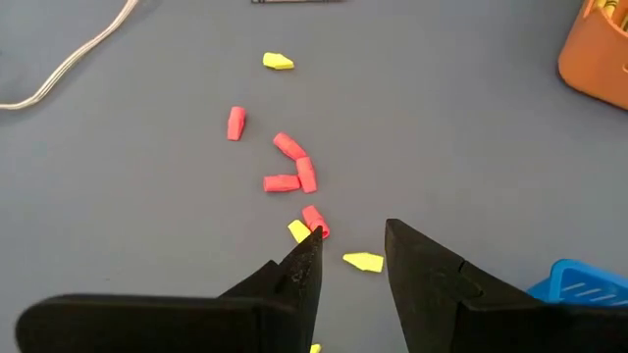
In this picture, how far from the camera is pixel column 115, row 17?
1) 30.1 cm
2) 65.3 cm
1)
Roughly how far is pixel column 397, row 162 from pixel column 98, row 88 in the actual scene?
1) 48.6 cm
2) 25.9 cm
2)
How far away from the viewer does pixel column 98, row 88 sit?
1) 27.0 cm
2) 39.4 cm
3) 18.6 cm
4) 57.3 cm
1)
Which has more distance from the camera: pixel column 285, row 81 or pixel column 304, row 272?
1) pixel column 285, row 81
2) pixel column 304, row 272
1)
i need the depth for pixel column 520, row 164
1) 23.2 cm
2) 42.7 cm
1)
